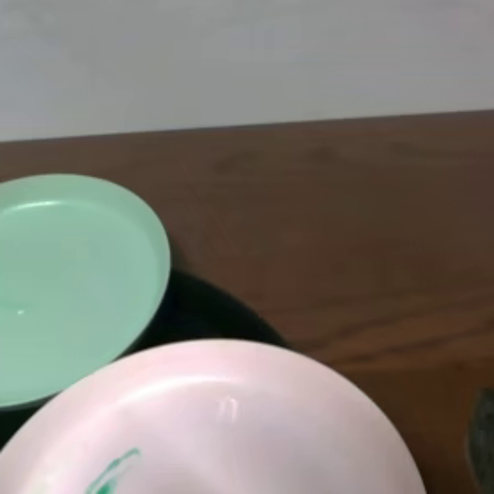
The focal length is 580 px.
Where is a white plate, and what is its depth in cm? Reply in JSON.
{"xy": [215, 450], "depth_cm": 26.1}
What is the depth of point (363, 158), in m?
0.522
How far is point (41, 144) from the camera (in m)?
0.612
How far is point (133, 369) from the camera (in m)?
0.284
